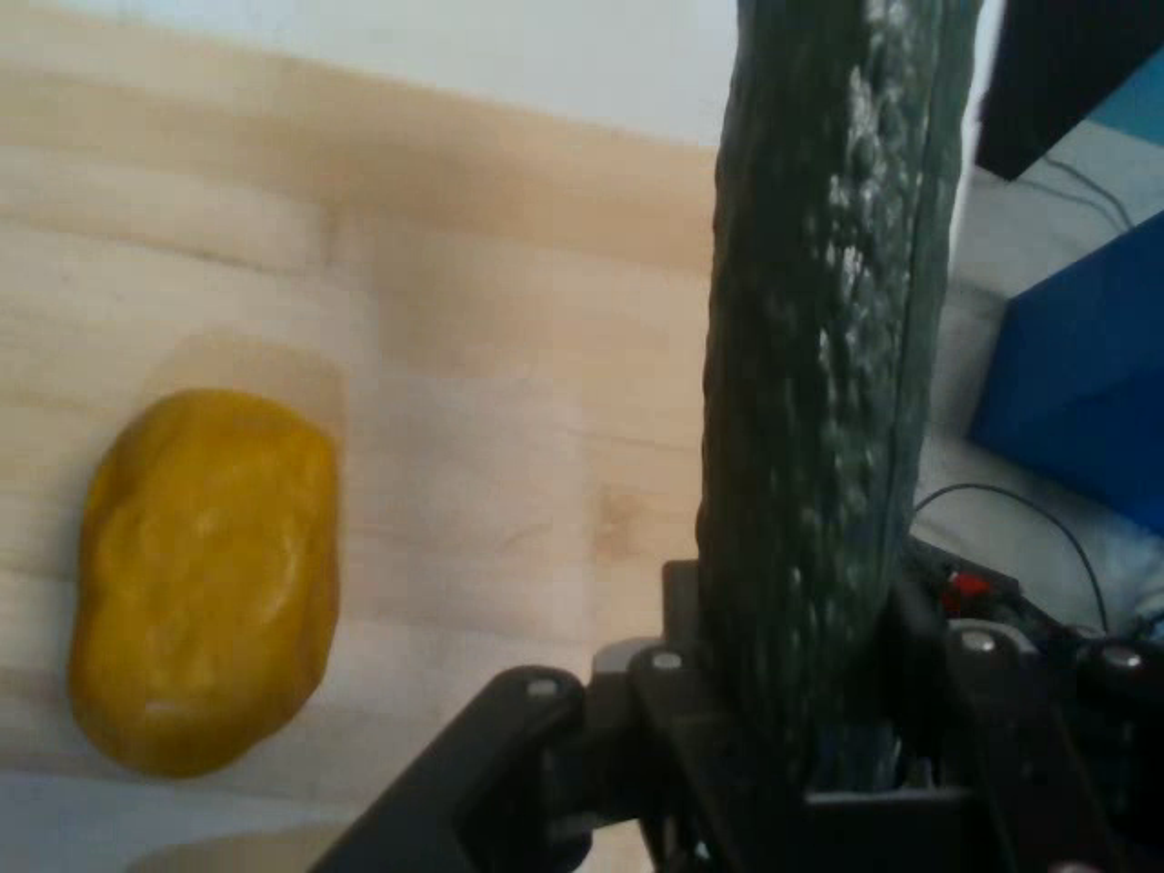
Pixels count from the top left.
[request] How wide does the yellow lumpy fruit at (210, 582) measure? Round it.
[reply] About 6 centimetres, judging by the image.
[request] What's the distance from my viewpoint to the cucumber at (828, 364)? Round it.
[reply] 14 centimetres from the camera.
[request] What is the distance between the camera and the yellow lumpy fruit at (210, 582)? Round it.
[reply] About 26 centimetres from the camera.
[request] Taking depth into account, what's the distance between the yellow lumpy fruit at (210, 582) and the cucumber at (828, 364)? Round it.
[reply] I get 17 centimetres.
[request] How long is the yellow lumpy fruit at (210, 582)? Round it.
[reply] close to 9 centimetres
